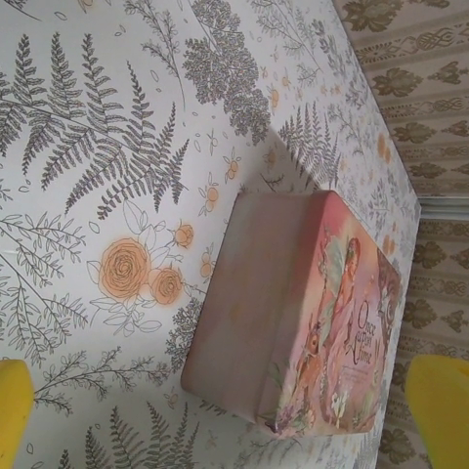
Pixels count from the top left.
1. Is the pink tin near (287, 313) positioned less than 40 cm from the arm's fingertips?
Yes.
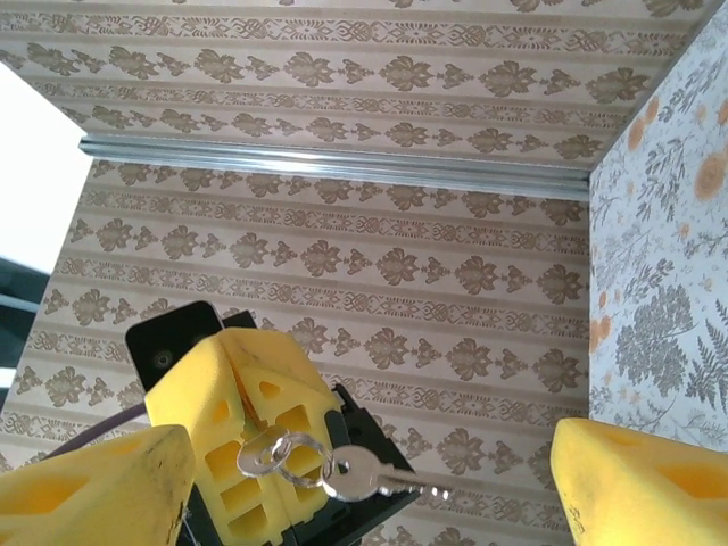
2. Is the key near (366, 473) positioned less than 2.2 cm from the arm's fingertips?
No.
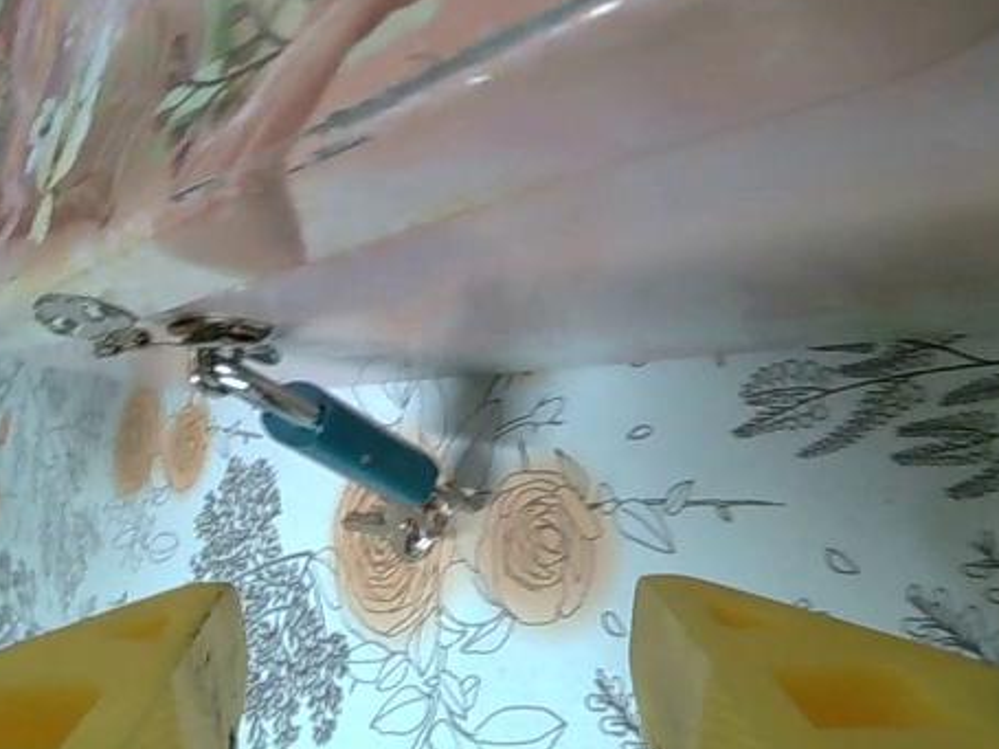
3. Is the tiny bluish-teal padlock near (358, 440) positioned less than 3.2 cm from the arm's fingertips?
No.
